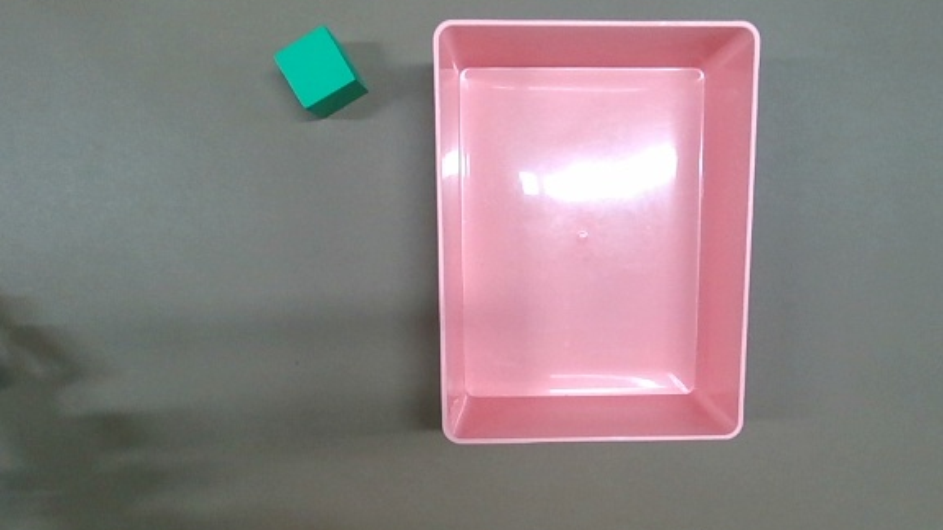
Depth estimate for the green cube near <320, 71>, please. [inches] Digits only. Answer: 19.8
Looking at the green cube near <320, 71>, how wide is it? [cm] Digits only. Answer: 5.2
